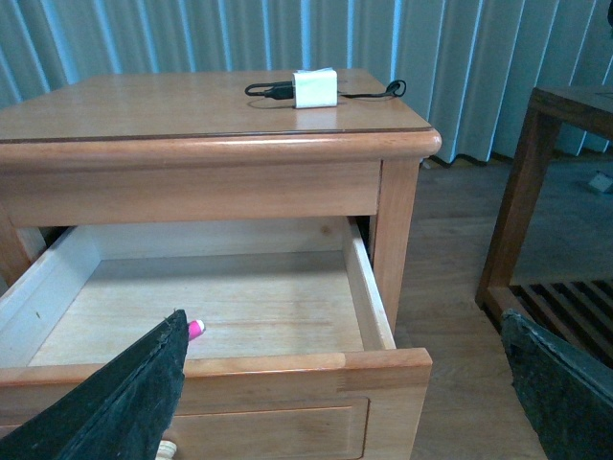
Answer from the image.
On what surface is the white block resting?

The white block is resting on the brown wooden top of a piece of furniture.

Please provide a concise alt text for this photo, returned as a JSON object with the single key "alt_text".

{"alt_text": "A wooden cabinet with an open drawer holding a small pink item, and a white block with a black cable on top, in front of a blue-green curtain."}

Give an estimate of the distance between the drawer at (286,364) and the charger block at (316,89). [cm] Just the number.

30.6

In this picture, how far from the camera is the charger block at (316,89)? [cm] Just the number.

42.4

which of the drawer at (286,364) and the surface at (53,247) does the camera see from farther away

surface at (53,247)

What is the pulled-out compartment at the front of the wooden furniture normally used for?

Storing small belongings

